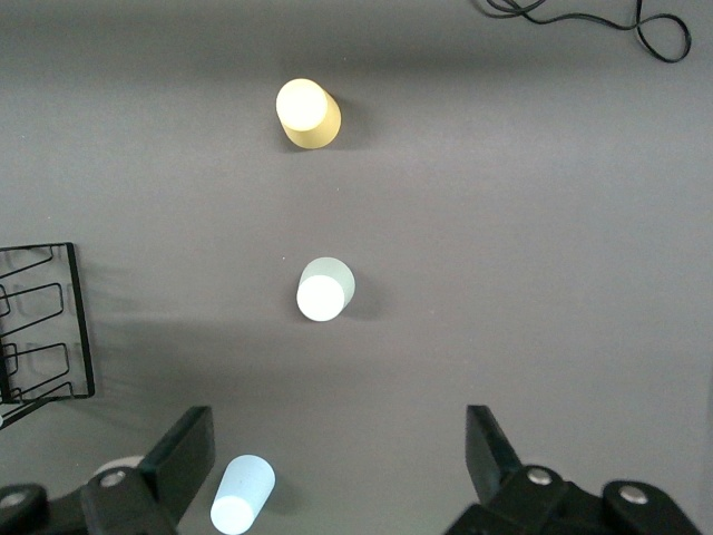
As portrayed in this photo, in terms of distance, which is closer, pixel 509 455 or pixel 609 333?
pixel 509 455

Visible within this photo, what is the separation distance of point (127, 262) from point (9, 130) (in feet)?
0.756

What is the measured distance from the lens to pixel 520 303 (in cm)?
59.0

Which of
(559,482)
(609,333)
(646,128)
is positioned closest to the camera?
(559,482)

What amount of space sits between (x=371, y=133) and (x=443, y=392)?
37.2 centimetres

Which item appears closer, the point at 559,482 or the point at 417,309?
the point at 559,482

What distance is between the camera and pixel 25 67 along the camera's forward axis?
0.560 metres

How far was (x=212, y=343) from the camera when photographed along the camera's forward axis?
0.612 meters

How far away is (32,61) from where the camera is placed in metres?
0.558

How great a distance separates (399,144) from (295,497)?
0.536 metres

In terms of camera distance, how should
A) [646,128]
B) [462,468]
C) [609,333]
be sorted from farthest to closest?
[462,468], [609,333], [646,128]

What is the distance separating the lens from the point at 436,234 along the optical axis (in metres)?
0.578

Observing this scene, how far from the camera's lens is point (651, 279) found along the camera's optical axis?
0.579m

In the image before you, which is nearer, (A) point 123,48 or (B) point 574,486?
(B) point 574,486

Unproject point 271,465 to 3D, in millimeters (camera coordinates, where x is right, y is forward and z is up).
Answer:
(-132, 640, -292)

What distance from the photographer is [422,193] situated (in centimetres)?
57.0

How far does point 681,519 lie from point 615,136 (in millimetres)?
577

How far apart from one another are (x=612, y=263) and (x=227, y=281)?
52.4 cm

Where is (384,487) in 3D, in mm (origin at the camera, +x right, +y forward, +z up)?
(38, 640, -326)

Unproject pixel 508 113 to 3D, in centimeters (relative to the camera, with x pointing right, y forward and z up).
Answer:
(19.2, 55.1, 20.1)

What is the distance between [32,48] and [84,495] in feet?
2.208

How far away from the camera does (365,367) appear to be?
2.005 ft

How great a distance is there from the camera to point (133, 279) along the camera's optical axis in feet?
1.969
